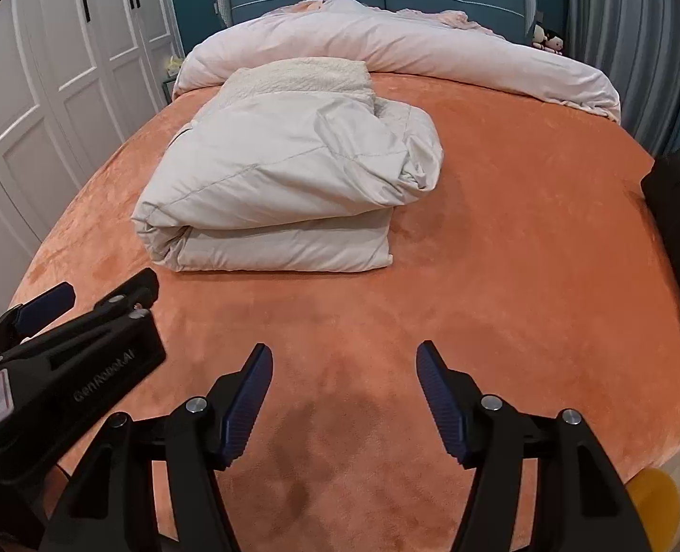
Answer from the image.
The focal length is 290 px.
(1) I'd like the distance from the camera to the point at (140, 227). In centimeters, please.
Solution: 22 cm
(2) Determine whether the point at (545, 113) is located at a distance greater than 100 cm from the camera.
Solution: no
(3) More than 14 cm between the camera and the point at (191, 269)?
Solution: yes
(4) the point at (355, 267) further from lens than the point at (567, 191)
Solution: no
